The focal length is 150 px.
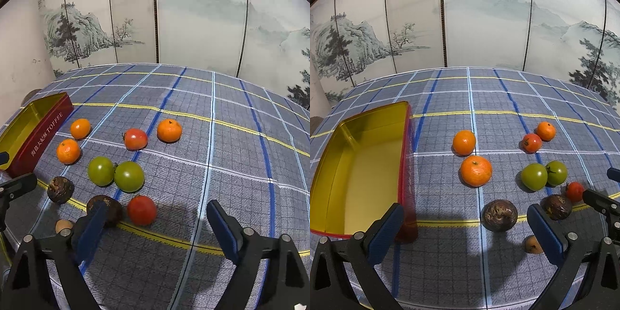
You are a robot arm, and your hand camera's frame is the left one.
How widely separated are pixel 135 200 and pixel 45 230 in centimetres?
14.4

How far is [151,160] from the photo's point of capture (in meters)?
0.206

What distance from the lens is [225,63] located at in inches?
25.69

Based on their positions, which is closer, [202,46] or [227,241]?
[227,241]

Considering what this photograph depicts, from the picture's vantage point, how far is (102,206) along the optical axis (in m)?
0.094

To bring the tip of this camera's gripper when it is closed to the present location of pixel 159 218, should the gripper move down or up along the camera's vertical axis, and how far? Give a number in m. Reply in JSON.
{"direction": "down", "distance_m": 0.029}

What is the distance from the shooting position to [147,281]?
10.8 centimetres

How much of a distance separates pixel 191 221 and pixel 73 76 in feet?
2.368

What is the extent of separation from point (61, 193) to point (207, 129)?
250 mm

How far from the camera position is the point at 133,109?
29.2cm

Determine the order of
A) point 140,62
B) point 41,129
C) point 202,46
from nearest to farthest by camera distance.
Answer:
point 41,129 → point 202,46 → point 140,62

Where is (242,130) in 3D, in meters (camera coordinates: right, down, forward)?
(0.168, -0.049, 0.243)

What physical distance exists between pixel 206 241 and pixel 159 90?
13.37 inches

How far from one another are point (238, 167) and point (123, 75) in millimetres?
455

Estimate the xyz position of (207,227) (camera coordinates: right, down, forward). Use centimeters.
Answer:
(5.9, 8.1, 14.3)

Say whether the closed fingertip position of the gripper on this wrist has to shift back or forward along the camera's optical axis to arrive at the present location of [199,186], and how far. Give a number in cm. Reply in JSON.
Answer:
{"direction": "forward", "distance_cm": 5.0}

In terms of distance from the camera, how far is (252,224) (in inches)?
5.38

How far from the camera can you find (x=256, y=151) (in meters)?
0.210

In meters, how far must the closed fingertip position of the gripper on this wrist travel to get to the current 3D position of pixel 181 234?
0.053

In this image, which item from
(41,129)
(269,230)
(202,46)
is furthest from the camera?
(202,46)

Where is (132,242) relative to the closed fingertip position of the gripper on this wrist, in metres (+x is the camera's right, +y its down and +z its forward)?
(-0.028, 0.052, 0.010)

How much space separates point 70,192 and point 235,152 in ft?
0.830

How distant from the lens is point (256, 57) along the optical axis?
0.524 metres

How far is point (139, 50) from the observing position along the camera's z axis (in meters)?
0.833

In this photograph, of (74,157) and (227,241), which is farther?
(74,157)

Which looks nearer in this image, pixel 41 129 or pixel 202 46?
pixel 41 129

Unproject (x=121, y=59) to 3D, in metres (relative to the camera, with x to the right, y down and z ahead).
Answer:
(-0.277, -0.800, 1.008)
